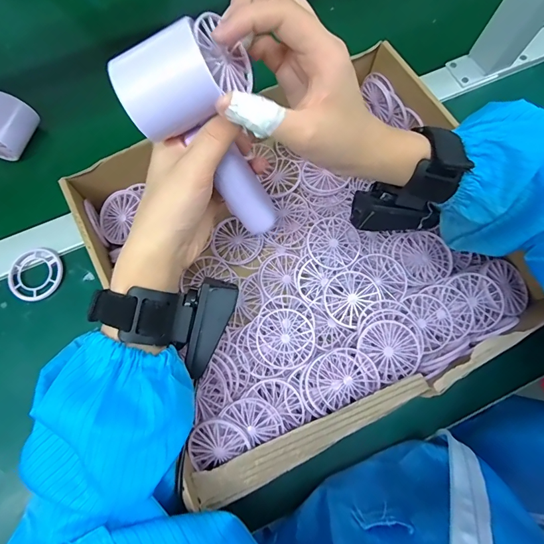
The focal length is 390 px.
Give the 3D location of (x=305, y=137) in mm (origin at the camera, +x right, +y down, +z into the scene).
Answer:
(20, -82, 229)

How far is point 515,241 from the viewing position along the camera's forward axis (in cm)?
27.8

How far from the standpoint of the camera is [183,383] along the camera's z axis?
0.265m

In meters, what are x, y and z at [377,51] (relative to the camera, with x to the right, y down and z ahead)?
(0.109, -0.230, 0.392)

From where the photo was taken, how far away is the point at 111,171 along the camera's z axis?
1.159 ft

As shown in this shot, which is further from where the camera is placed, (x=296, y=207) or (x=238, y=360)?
(x=296, y=207)

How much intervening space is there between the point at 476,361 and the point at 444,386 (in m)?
0.030

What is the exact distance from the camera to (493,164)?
272mm

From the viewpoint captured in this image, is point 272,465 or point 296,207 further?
point 296,207

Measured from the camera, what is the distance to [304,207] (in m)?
0.401

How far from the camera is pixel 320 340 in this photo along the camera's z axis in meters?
0.365

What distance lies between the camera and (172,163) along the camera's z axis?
0.804ft

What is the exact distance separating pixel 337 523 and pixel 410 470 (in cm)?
7.7

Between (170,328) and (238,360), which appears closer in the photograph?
(170,328)

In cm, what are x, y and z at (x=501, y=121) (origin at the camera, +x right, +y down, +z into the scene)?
(16.7, -11.1, 28.4)

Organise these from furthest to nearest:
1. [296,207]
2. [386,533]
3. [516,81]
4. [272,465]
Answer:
[516,81]
[296,207]
[272,465]
[386,533]

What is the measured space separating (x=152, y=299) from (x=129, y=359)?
0.128 ft

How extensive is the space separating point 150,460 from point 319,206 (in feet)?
0.891

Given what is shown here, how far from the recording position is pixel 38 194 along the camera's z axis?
46.3 centimetres

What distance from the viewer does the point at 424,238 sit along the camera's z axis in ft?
1.252

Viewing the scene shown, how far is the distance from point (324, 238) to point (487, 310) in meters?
0.154

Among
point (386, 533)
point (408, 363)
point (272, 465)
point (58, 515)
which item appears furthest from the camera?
point (408, 363)

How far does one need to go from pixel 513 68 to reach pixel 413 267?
316 millimetres
